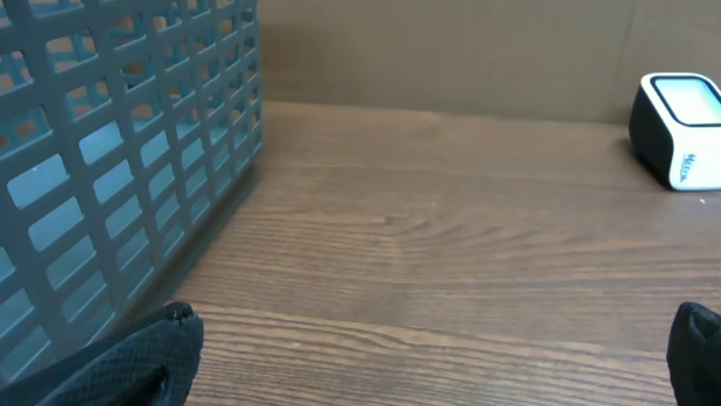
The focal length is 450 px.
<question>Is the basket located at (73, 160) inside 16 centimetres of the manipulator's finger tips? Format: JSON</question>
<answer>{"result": false}</answer>
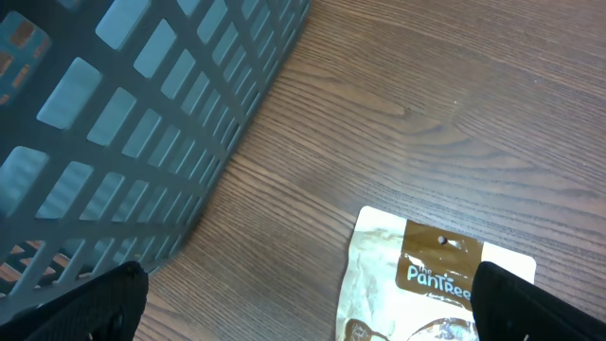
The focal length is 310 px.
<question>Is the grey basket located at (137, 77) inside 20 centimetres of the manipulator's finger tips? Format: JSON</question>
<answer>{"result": true}</answer>
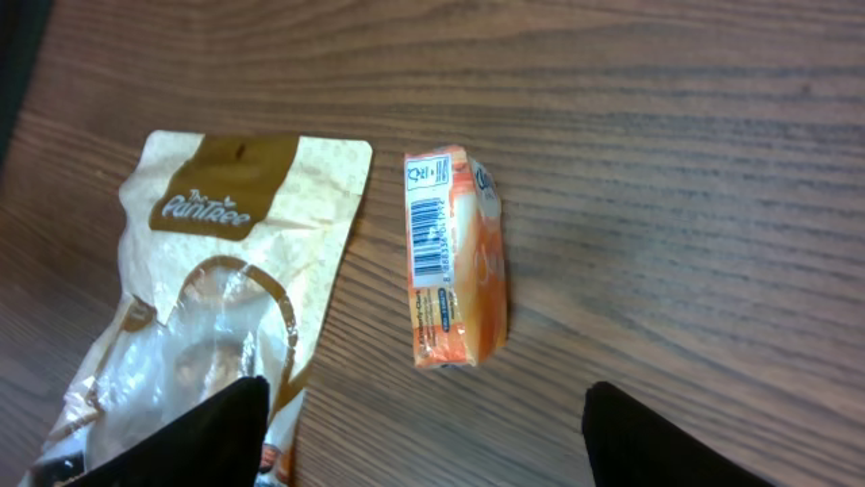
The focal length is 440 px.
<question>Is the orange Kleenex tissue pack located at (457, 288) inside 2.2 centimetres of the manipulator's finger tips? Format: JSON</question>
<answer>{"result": false}</answer>
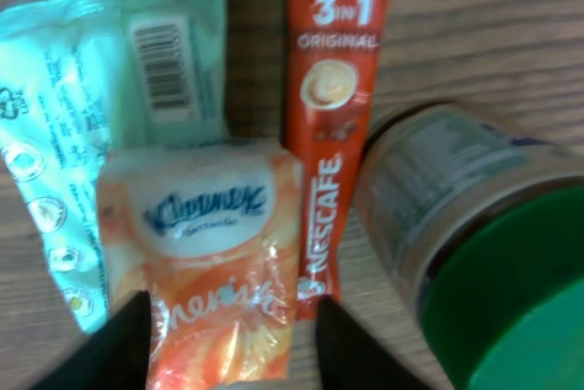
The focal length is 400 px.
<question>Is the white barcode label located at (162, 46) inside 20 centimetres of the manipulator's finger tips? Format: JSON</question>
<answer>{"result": true}</answer>
